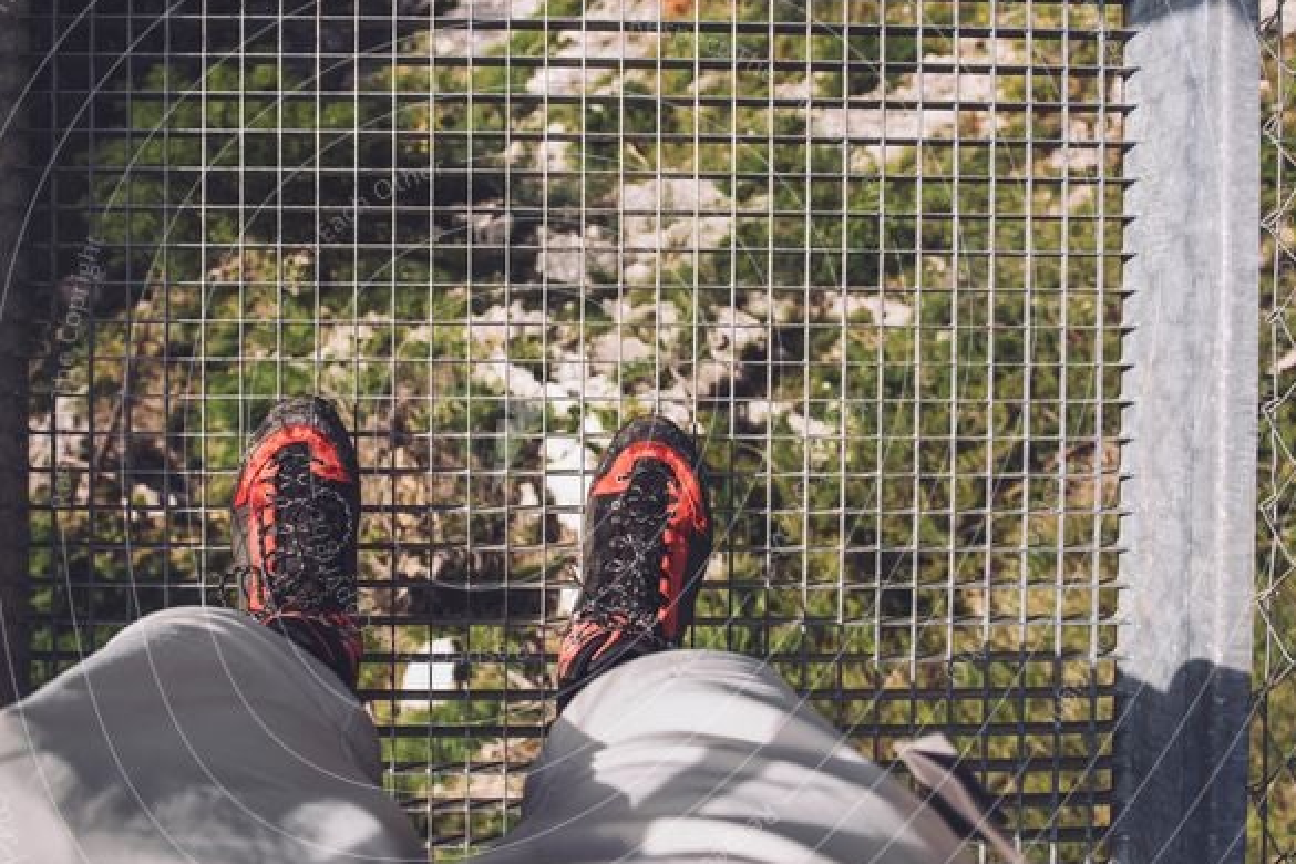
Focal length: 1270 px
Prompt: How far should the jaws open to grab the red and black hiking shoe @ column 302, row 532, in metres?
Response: About 0.099 metres across.

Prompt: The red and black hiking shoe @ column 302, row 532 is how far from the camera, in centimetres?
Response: Maybe 98.7 centimetres.

